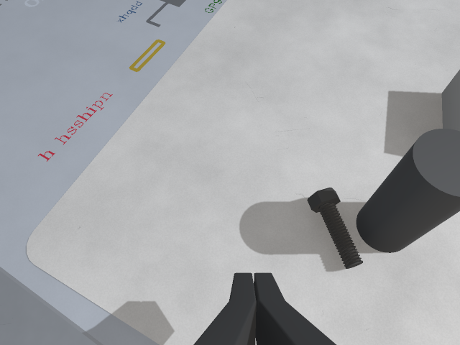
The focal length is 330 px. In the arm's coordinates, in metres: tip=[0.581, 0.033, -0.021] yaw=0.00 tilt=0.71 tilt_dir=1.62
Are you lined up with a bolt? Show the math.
Bolt: pixel (335, 225)
Where the gripper would land if lowered vertically: (249, 312)
Error right in the image ≈ 0.047 m
Error up in the image ≈ 0.042 m
Image right, in the arm's axes = (cos(yaw), sin(yaw)) = (cos(0.00), sin(0.00)) = (1.000, 0.000)
Image up, in the arm's axes = (-sin(yaw), cos(yaw)) = (0.000, 1.000)
Move = error right × image right + error up × image up = 0.047 × (1.000, 0.000) + 0.042 × (0.000, 1.000) = (0.047, 0.042) m
Goal = tip + move = (0.581, 0.033) + (0.047, 0.042) = (0.628, 0.075) m
Length of the move = √(0.047² + 0.042²) = 0.063 m
Lined up (within 0.02 m)? 0.063 ≥ 0.02, so no
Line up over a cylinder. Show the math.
Cylinder: pixel (415, 193)
Where the gripper would land if lowered vertically: (249, 312)
Error right in the image ≈ 0.065 m
Error up in the image ≈ 0.037 m
Image right, in the arm's axes = (cos(yaw), sin(yaw)) = (cos(0.00), sin(0.00)) = (1.000, 0.000)
Image up, in the arm's axes = (-sin(yaw), cos(yaw)) = (0.000, 1.000)
Move = error right × image right + error up × image up = 0.065 × (1.000, 0.000) + 0.037 × (0.000, 1.000) = (0.065, 0.037) m
Goal = tip + move = (0.581, 0.033) + (0.065, 0.037) = (0.646, 0.070) m
Length of the move = √(0.065² + 0.037²) = 0.075 m
Lined up before the move (within 0.02 m)? 0.075 ≥ 0.02, so no
